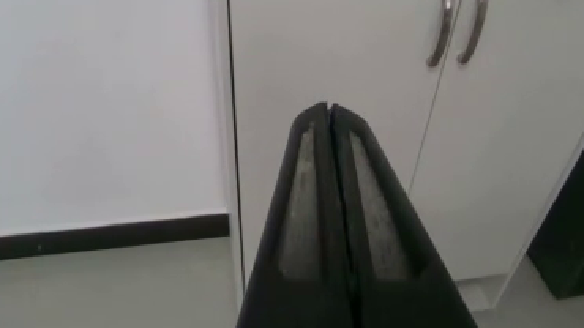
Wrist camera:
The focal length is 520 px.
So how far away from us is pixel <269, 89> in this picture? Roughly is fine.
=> 64 centimetres from the camera.
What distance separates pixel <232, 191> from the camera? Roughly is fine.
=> It's about 74 centimetres away.
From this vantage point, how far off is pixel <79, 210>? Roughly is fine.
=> About 119 centimetres from the camera.
